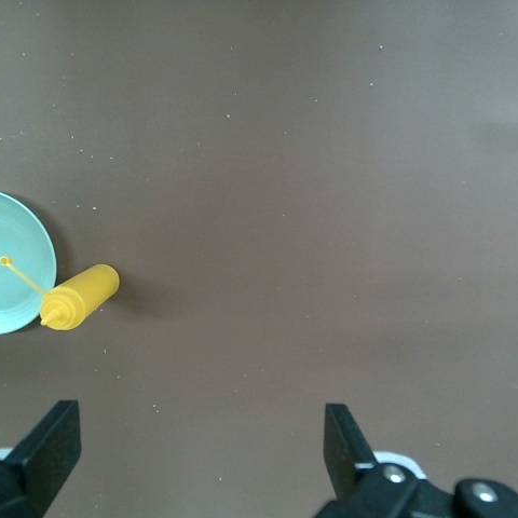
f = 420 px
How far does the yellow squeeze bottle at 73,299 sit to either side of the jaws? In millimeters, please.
The left-right offset of the yellow squeeze bottle at 73,299 with respect to the end effector is 154 mm left.
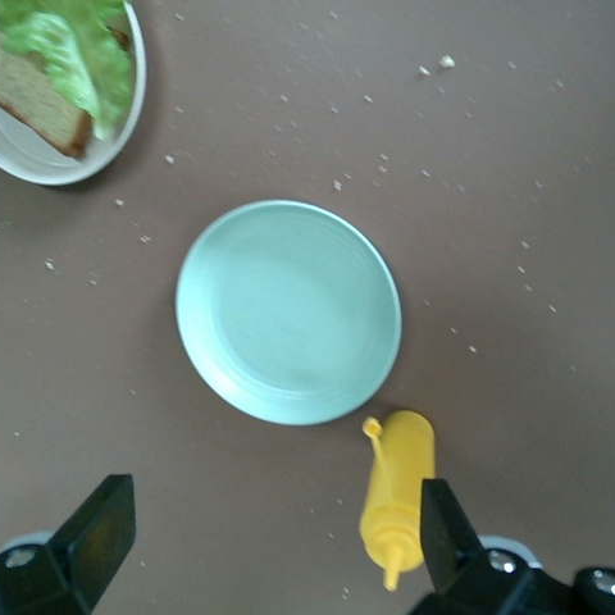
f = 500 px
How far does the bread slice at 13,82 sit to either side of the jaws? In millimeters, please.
The left-right offset of the bread slice at 13,82 with respect to the end effector is 248 mm left.
